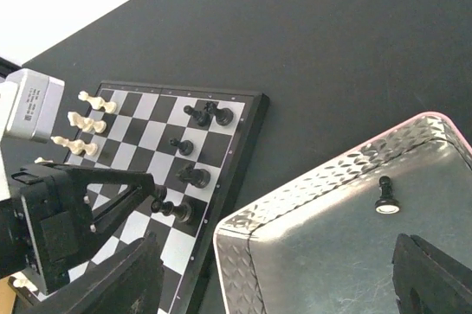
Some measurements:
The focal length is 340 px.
To line up with the black pawn located at <203, 117>, the gripper must shift left.
The camera is separated from the black pawn located at <203, 117> by 33.2 centimeters.
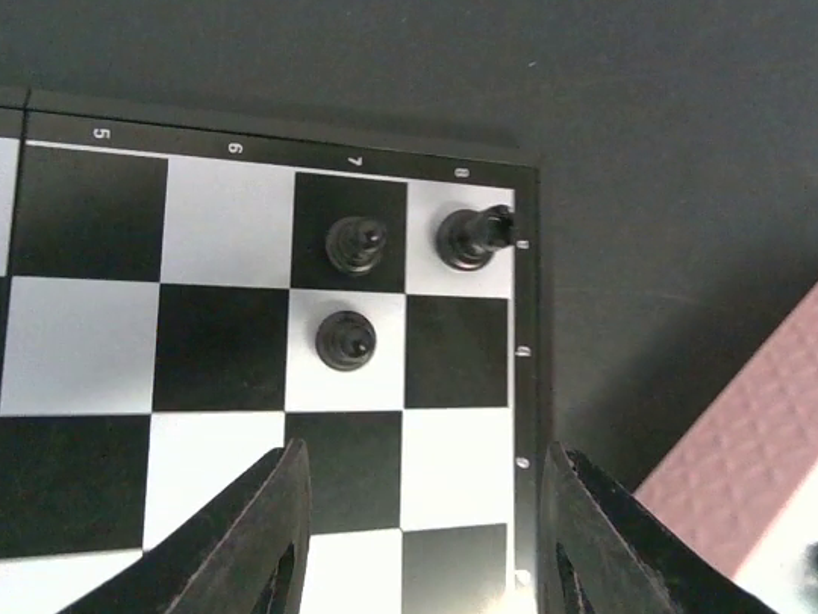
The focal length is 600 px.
To line up with the board located at <138, 282>, the gripper must shift left.
The camera is separated from the board located at <138, 282> by 14.4 centimeters.
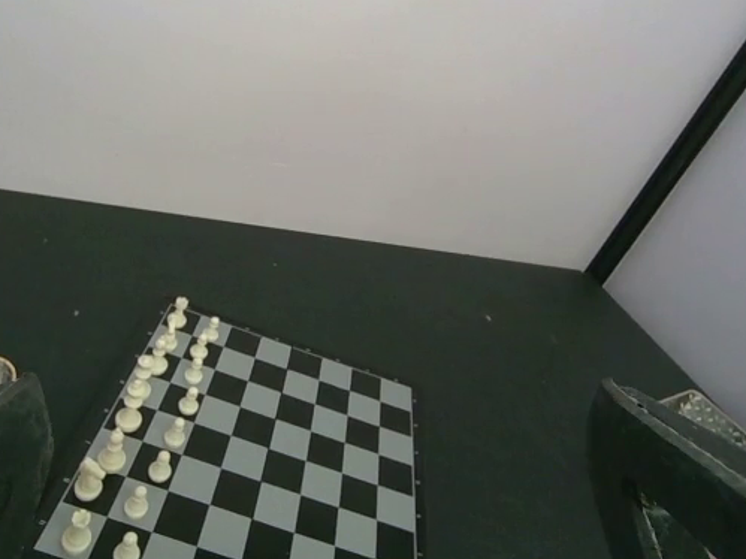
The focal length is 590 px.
To line up with the pawn located at <159, 471>, the gripper must shift left.
The camera is separated from the board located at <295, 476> by 46.2 centimeters.
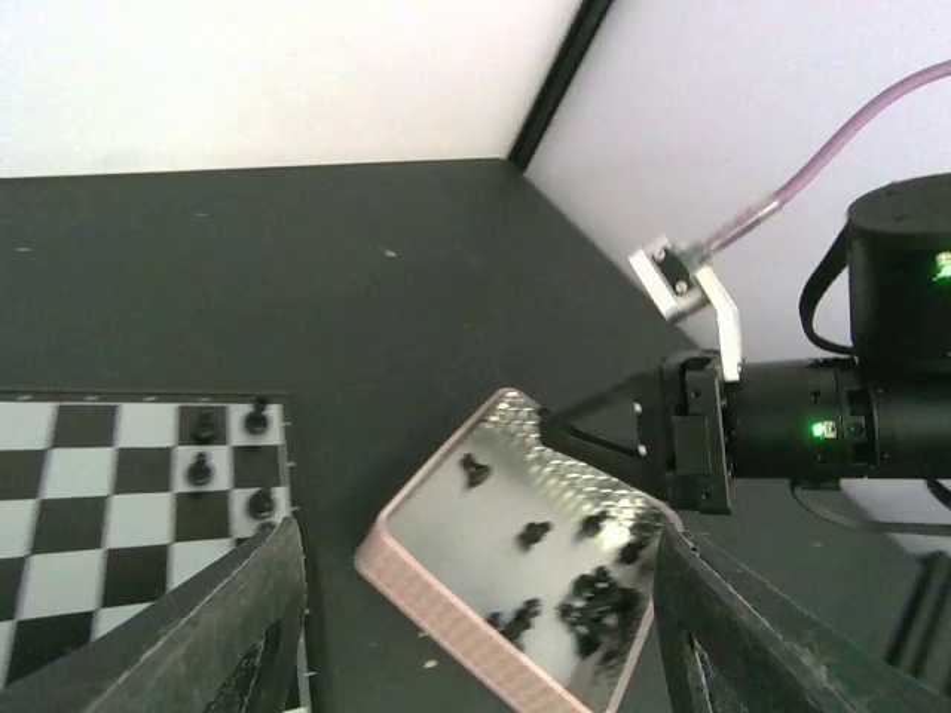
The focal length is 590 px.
To line up with the board located at <107, 526>, the gripper must shift left.
The camera is separated from the board located at <107, 526> by 31.1 centimeters.
